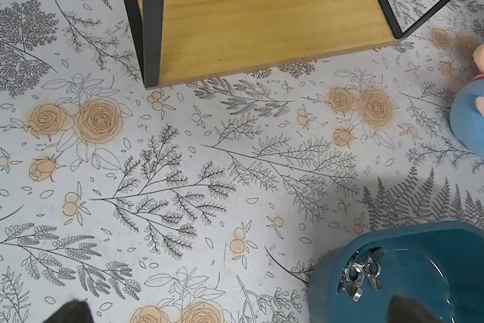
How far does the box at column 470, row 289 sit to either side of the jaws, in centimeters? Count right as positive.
+20.5
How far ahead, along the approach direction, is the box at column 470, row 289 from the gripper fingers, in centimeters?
13.1
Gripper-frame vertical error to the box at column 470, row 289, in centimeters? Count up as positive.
-15.8
